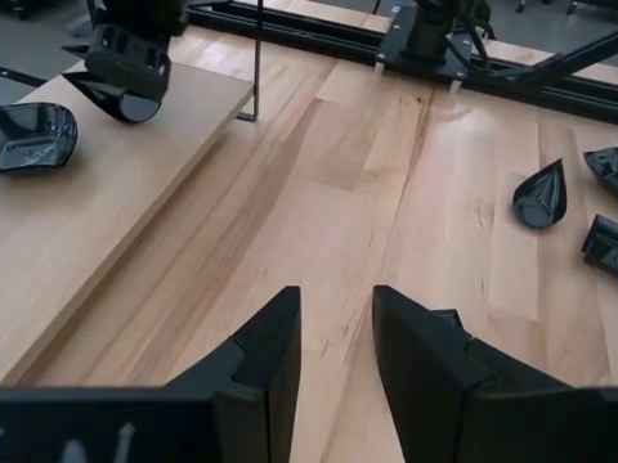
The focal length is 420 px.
Exercise: find the lateral displacement from the fingertips to the glossy black rounded mini plate at pixel <17, 136>. [centimetres] Just the number. Count right as positive.
-24.1
gripper pushed 19 centimeters where it points... still short of the glossy black rounded mini plate at pixel <17, 136>? True or false?
True
